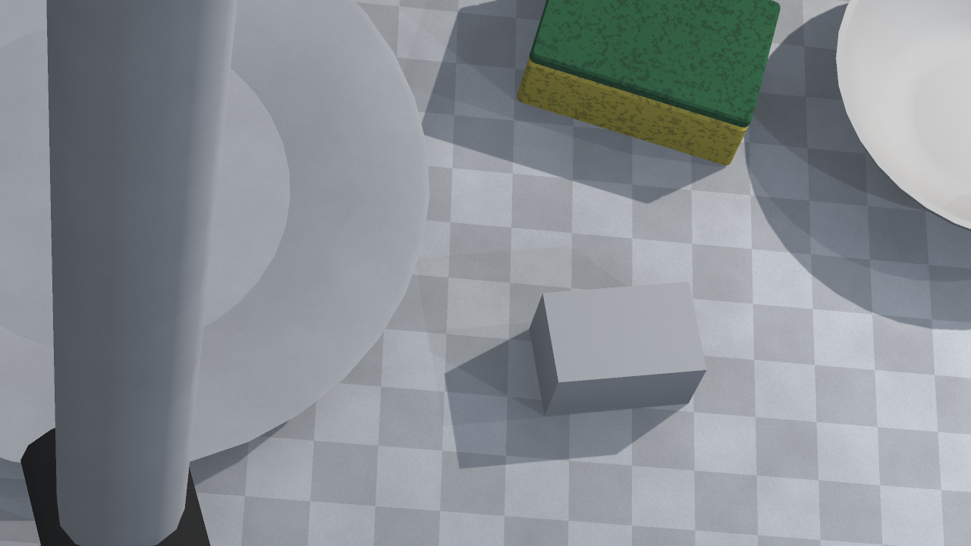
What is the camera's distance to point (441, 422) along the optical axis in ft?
3.276

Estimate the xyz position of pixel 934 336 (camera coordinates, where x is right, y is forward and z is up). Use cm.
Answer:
(18.1, 104.6, -2.6)

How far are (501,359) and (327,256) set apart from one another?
0.079m

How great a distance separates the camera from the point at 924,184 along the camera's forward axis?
1066mm

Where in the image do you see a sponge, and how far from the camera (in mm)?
(655,68), 1036 mm

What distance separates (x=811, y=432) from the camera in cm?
101.9

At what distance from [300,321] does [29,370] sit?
0.104m

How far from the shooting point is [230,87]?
104.5 cm

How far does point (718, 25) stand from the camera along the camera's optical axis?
3.443 ft

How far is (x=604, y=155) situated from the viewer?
1.061 m

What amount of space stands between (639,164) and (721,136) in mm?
37

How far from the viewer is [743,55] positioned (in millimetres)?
1045

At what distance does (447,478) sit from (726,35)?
21.6 centimetres

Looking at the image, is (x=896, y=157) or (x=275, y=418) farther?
(x=896, y=157)

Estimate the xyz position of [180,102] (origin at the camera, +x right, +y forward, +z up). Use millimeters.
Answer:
(-65, 553, 36)

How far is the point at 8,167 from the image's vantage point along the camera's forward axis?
1015mm

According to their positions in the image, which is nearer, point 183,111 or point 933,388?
point 183,111

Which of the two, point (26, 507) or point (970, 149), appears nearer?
point (26, 507)
